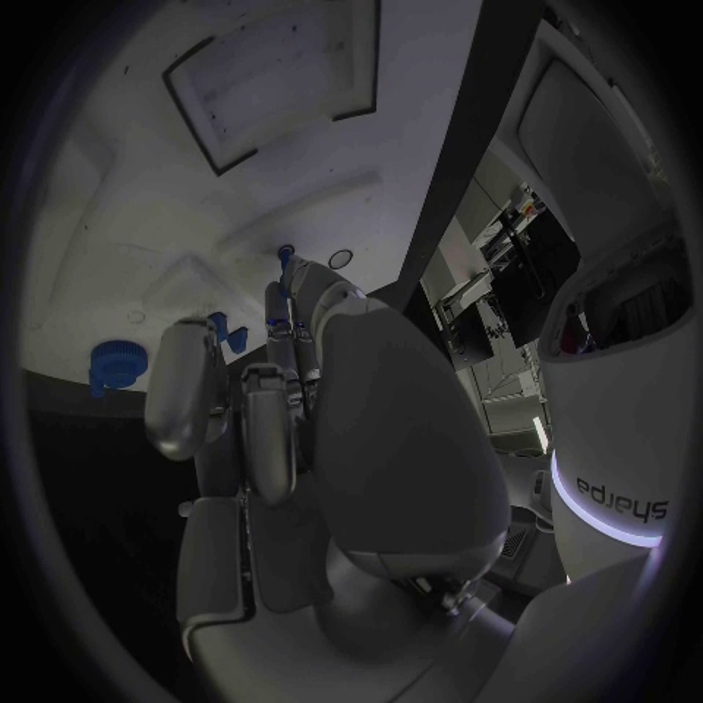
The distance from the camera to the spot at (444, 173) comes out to 12.6 cm.
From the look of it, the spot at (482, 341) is 124.6 cm from the camera.
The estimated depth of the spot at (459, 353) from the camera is 143.1 cm.
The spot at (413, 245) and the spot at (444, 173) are 8.6 cm apart.
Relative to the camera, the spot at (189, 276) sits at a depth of 10.0 cm.
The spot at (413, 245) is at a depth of 21.0 cm.
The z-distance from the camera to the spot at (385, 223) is 15.4 cm.
